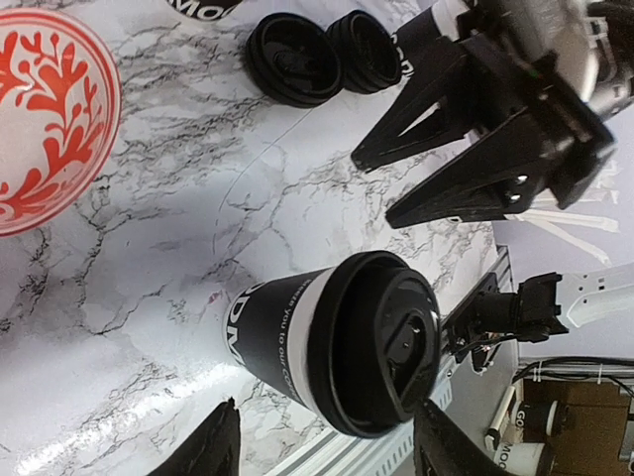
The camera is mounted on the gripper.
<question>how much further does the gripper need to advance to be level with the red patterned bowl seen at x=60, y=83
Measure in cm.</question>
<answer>9.4</answer>
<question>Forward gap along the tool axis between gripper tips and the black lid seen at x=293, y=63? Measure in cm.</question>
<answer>23.7</answer>
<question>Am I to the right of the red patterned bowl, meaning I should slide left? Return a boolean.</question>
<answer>true</answer>
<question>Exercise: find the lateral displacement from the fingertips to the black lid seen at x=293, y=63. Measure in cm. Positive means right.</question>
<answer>-2.7</answer>
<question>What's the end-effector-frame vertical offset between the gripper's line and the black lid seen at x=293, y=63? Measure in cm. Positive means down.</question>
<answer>-12.1</answer>
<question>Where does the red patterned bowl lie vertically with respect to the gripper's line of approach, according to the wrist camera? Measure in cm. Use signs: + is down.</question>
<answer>-11.4</answer>
